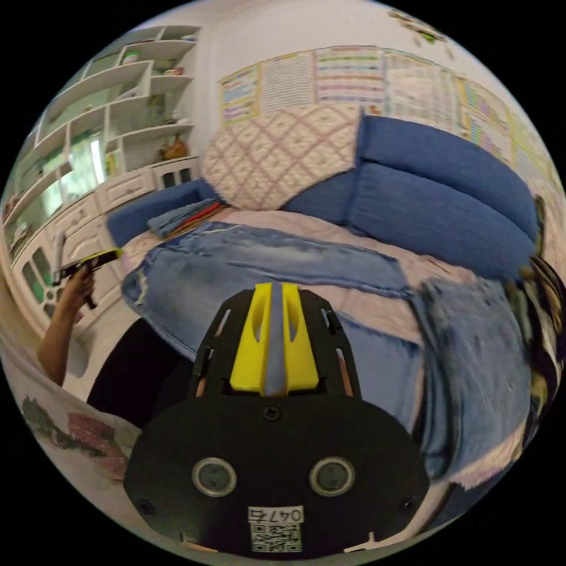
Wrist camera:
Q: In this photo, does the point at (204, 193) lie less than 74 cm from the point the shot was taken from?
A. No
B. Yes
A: A
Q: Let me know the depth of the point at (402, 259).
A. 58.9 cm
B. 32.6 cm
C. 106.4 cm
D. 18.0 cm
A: A
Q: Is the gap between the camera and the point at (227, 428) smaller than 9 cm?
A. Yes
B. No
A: A
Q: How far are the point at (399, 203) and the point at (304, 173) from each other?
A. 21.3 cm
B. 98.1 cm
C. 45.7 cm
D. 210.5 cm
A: C
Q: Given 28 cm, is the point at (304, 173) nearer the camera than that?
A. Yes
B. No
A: B
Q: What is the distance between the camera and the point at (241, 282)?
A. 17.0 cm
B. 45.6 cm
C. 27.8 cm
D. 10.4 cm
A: B
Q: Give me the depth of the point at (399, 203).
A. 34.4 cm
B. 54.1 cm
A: B
